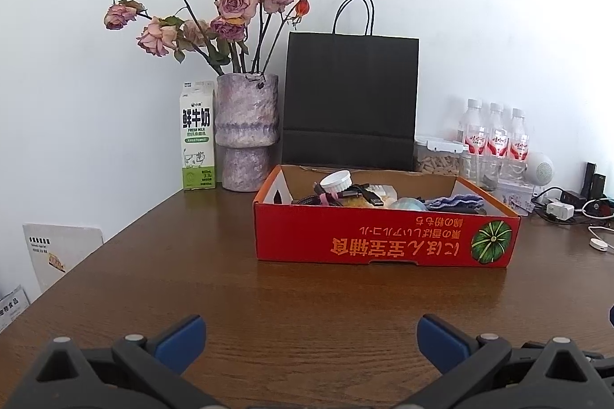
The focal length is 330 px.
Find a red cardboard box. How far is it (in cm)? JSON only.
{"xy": [298, 233], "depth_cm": 36.6}
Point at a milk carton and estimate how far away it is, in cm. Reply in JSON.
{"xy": [197, 95], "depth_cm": 60.8}
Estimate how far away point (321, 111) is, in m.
0.60
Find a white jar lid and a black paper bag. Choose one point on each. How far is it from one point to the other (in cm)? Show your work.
White jar lid: pixel (338, 181), depth ≈ 41.6 cm
Black paper bag: pixel (350, 88), depth ≈ 57.7 cm
Gap in the image plane ≈ 20.9 cm
Depth gap = 57.7 - 41.6 = 16.1 cm
Distance = sqrt(gap in the image plane^2 + depth gap^2) = sqrt(20.9^2 + 16.1^2) = 26.4 cm
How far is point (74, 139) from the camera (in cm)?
74.5
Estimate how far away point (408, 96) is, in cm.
56.2
